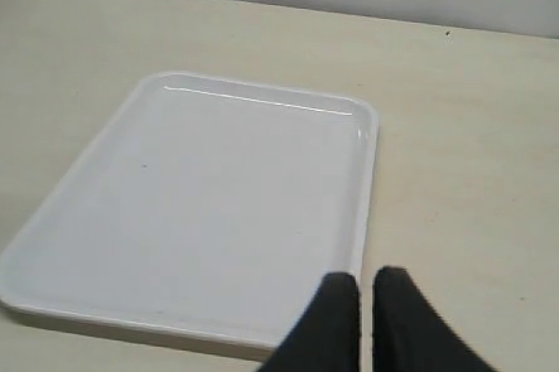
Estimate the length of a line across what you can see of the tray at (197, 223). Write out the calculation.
Real size ≈ 20.0 cm
Edge pixels: (55, 186), (365, 230)
Size in pixels = √((365 − 55)² + (230 − 186)²) = 313 px
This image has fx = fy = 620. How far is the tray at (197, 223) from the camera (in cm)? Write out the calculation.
Depth = focal length × real size ÷ size in pixels = 620 × 20.0 ÷ 313 = 39.6 cm
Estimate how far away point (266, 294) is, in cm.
36.1
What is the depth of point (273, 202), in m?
0.43
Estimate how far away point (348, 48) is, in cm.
65.2
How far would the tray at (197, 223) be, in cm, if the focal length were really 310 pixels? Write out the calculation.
Depth = focal length × real size ÷ size in pixels = 310 × 20.0 ÷ 313 = 19.8 cm
